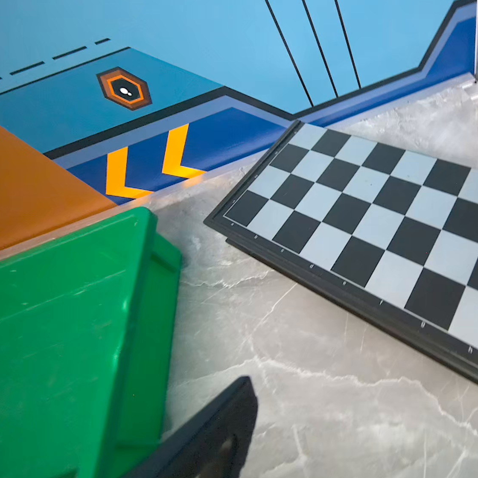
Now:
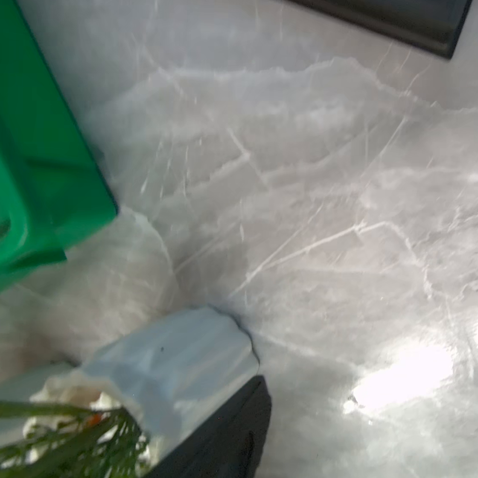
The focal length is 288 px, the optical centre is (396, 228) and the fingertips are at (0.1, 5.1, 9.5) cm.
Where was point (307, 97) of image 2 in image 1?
[373, 408]
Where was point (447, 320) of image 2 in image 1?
out of view
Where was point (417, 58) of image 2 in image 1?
[476, 391]
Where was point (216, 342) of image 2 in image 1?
out of view
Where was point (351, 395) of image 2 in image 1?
out of view
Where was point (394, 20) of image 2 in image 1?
[458, 362]
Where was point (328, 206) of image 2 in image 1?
out of view
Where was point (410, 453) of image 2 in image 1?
out of view
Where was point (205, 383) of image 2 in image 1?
out of view
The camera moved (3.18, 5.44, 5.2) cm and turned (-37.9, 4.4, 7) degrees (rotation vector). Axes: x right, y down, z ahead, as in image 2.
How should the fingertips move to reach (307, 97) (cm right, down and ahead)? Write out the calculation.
In image 1: (373, 408)
Lens distortion: small, but non-square pixels can throw off triangulation
Depth by eye: about 19.9 cm
Right of the camera: about -6.1 cm
Down from the camera: about -8.4 cm
Offset = (right, down, depth) - fingertips = (-6.1, -8.4, 19.9) - (0.1, 5.1, 9.5) = (-6.2, -13.5, 10.4) cm
Would closing now pinch that exact spot? no
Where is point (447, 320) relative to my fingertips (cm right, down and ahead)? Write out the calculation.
In image 1: out of view, so can't triangulate
Depth by eye: about 20.1 cm
Right of the camera: about 3.6 cm
Down from the camera: about 6.0 cm
Offset = (right, down, depth) - fingertips = (3.6, 6.0, 20.1) - (0.1, 5.1, 9.5) = (3.5, 0.9, 10.6) cm
Would closing now pinch that exact spot? no
